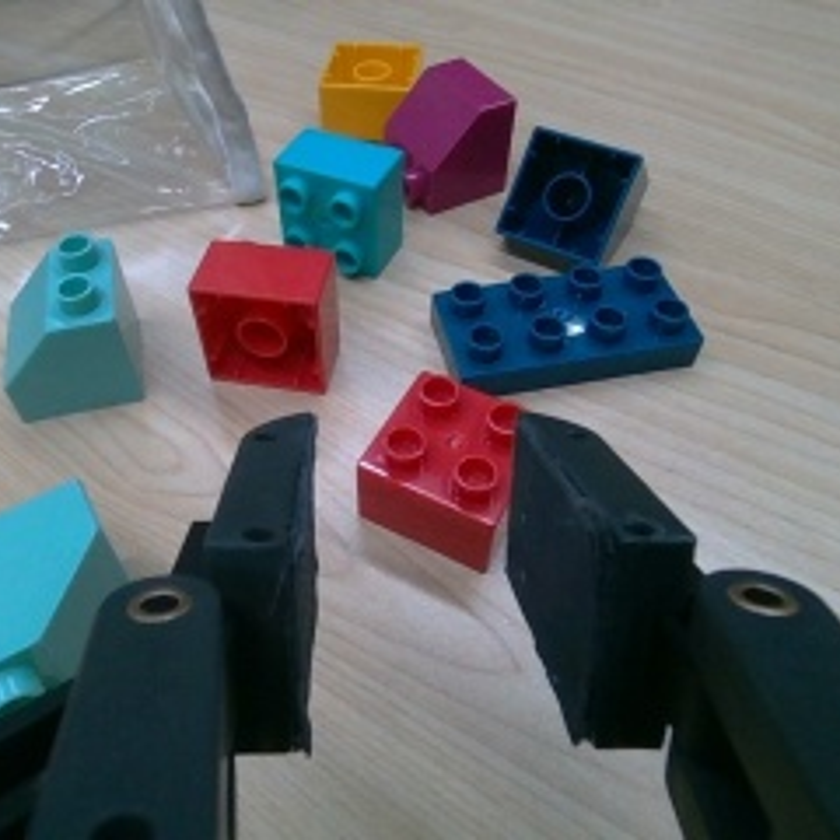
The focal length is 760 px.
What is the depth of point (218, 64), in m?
0.305
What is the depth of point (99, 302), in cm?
17.8
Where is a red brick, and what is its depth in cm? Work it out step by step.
Pixel: (442, 460)
Edges: (413, 537), (475, 392)
Size in the image = √((475 − 413)² + (537 − 392)²) = 158 px
Physical size ≈ 3.5 cm
Distance = focal length × physical size ÷ size in the image = 760 × 3.5 ÷ 158 = 16.8 cm
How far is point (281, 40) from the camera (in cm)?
32.2
